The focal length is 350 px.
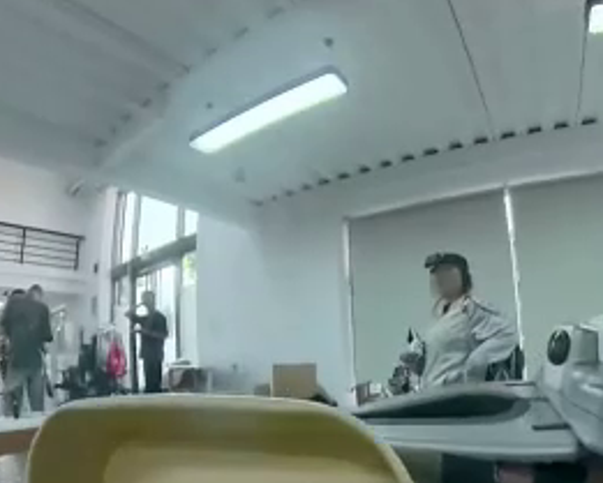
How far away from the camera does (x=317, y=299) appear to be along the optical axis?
4.546m

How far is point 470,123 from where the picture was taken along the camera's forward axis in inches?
125.32

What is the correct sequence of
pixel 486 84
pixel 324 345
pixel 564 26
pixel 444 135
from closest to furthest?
pixel 564 26, pixel 486 84, pixel 444 135, pixel 324 345

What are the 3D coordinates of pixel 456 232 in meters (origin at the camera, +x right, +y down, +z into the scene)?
(1.760, -0.163, 3.817)

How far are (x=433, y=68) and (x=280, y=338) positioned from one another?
367.7cm

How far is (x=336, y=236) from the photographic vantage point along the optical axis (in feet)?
14.889

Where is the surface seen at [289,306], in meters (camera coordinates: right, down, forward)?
(-0.172, 0.856, 4.738)

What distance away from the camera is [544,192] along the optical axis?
10.776ft

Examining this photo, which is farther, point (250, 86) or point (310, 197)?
point (310, 197)

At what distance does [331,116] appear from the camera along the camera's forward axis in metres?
3.302

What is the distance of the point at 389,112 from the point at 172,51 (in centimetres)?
183.1

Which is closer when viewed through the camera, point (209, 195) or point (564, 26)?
point (564, 26)

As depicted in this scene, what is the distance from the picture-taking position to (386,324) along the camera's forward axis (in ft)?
13.406

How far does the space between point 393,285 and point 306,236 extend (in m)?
1.355

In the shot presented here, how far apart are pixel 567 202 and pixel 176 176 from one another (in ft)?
14.427

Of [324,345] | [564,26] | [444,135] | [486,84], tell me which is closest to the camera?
[564,26]

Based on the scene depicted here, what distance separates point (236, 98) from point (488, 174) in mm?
2644

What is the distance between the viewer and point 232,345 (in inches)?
201.91

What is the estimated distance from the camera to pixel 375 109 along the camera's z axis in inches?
124.71

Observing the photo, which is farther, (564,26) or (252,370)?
(252,370)

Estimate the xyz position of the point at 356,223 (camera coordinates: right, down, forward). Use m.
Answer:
(0.693, -0.248, 4.516)

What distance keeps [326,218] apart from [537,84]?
9.413ft

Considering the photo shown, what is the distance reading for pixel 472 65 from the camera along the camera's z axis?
2.481 meters
